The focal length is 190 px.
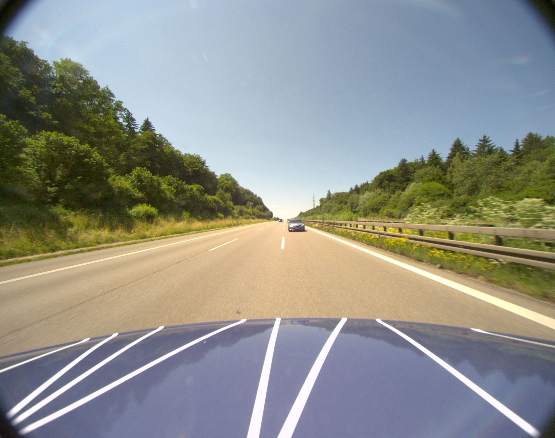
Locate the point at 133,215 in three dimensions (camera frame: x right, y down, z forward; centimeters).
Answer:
(-1573, -56, 2113)

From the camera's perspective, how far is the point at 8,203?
44.8 feet

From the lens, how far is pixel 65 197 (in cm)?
1665

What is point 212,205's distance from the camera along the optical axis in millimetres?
49999

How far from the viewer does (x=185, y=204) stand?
123ft

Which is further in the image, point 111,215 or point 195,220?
point 195,220

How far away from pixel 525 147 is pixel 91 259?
103492 millimetres

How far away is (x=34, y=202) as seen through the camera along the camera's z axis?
14.5 metres

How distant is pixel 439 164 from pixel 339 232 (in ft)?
259

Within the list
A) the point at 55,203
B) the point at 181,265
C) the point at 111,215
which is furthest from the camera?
the point at 111,215

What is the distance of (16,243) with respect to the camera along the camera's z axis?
1036 centimetres

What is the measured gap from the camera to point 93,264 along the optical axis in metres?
8.03

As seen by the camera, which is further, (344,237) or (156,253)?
(344,237)

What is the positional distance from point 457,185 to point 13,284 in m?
70.0

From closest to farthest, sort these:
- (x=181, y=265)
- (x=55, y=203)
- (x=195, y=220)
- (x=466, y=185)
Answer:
(x=181, y=265), (x=55, y=203), (x=195, y=220), (x=466, y=185)

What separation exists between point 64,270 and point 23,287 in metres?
2.15

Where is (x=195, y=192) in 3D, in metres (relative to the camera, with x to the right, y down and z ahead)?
(-17.15, -5.98, 40.13)

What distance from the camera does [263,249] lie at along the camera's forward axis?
35.2ft

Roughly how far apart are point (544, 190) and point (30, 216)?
50.2 metres

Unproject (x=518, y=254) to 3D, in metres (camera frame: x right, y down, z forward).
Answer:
(6.23, 0.86, 5.06)

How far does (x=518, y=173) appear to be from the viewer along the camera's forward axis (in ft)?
139

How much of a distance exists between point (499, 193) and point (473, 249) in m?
49.4

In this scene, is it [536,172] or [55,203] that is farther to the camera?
[536,172]
